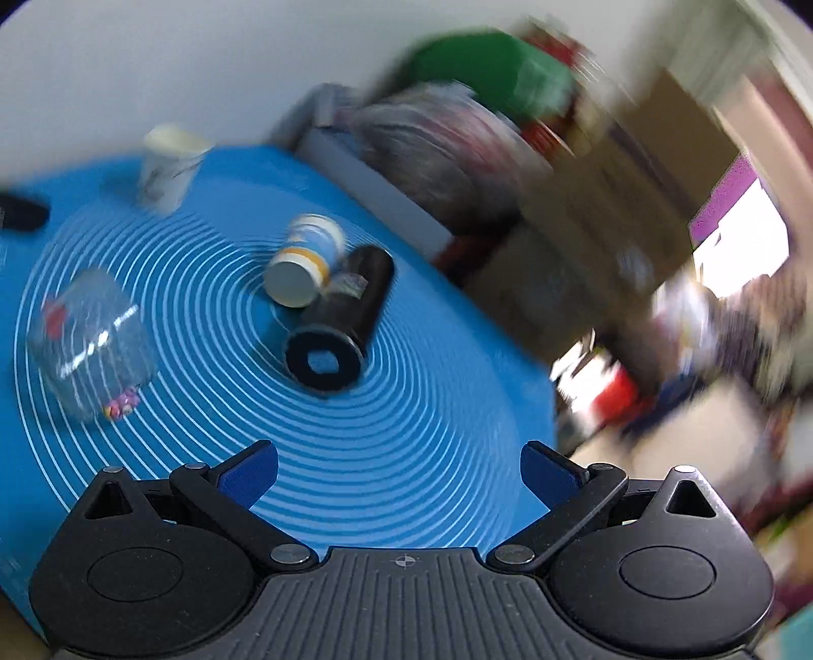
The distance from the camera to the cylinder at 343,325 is two hundred eighty-three millimetres.
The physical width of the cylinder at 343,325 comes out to sixty millimetres.
